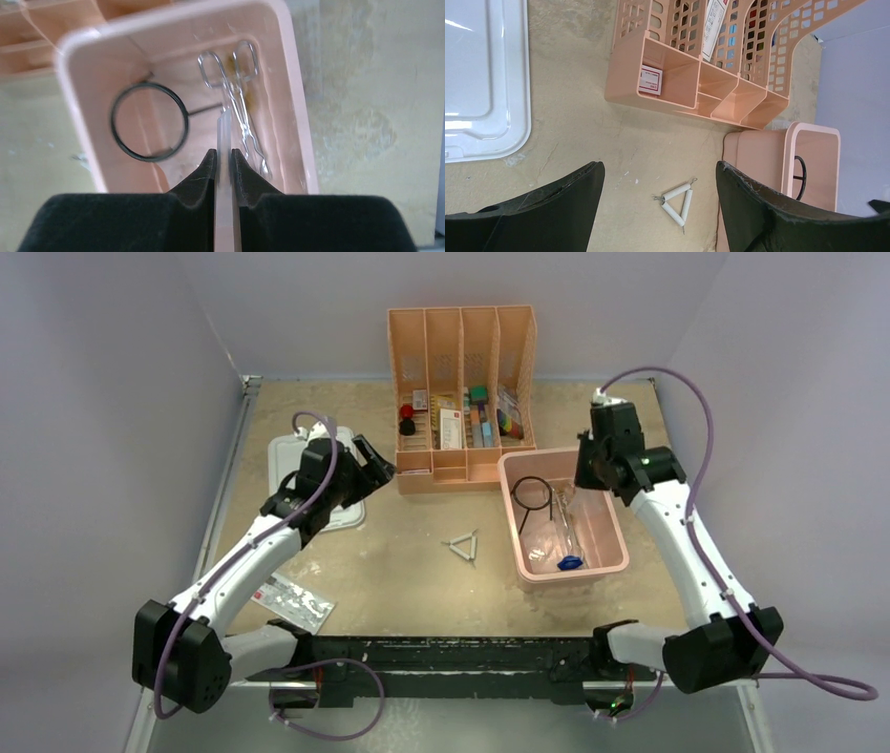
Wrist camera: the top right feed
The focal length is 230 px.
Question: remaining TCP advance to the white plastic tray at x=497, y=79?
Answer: 4.0 in.

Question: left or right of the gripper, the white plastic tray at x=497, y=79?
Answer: Left.

